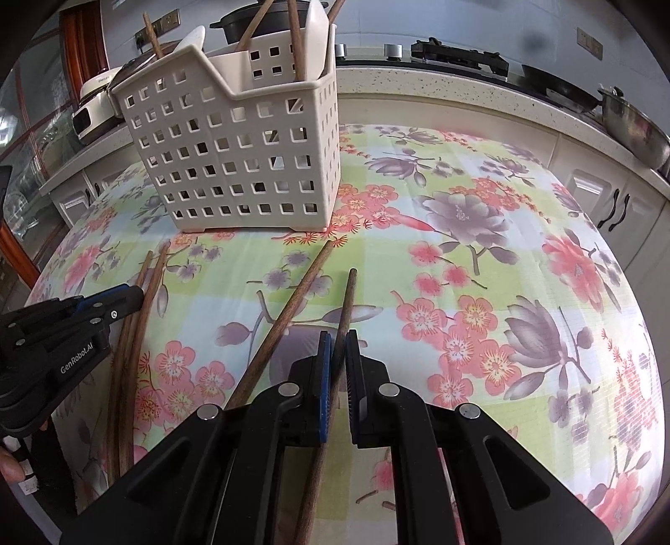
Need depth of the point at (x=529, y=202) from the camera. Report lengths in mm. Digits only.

212

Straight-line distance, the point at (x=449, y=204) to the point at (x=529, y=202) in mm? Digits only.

108

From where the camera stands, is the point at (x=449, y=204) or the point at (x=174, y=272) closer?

point at (x=174, y=272)

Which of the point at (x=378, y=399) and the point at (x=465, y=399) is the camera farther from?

point at (x=465, y=399)

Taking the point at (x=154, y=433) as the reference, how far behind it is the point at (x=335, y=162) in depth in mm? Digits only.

92

